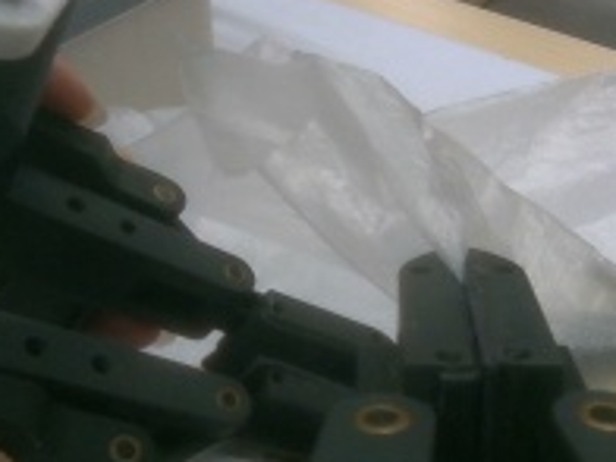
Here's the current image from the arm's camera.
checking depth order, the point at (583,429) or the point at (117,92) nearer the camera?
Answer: The point at (583,429)
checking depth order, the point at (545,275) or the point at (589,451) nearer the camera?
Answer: The point at (589,451)
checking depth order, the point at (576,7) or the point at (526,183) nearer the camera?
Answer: The point at (526,183)
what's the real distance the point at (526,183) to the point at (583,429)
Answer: Approx. 16.5 centimetres
